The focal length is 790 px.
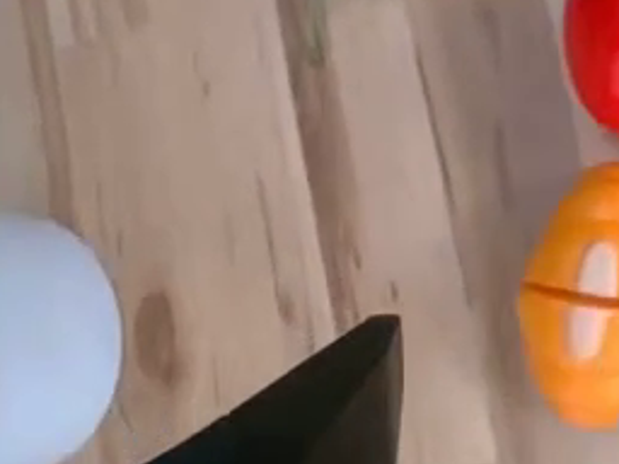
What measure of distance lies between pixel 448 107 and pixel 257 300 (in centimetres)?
8.9

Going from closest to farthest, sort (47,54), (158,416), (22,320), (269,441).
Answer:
(269,441) → (22,320) → (158,416) → (47,54)

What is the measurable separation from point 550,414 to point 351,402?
16.4cm

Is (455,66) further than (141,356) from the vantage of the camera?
No

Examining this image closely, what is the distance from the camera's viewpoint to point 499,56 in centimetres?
23.4

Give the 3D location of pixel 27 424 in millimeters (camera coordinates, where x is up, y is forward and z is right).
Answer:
(-57, 262, -81)

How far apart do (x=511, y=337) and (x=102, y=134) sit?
160 mm

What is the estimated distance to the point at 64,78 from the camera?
30.5cm

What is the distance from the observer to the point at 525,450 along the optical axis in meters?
0.23

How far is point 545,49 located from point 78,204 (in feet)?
0.56

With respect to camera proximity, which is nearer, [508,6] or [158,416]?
[508,6]

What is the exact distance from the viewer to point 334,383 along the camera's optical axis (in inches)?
3.31

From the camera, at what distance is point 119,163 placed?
0.29 metres

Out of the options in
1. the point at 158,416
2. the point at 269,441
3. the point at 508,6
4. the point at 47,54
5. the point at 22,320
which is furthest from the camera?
the point at 47,54

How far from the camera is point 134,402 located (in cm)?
28.9

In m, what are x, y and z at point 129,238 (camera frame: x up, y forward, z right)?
(-0.002, 0.292, -0.059)

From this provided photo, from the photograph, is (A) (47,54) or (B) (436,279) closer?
(B) (436,279)

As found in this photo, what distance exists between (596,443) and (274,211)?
126 millimetres

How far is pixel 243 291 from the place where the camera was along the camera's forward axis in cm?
27.2

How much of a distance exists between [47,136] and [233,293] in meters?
0.09

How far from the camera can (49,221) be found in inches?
12.05

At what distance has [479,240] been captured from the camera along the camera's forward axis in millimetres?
236

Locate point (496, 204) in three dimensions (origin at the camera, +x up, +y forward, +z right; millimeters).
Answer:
(8, 234, 57)
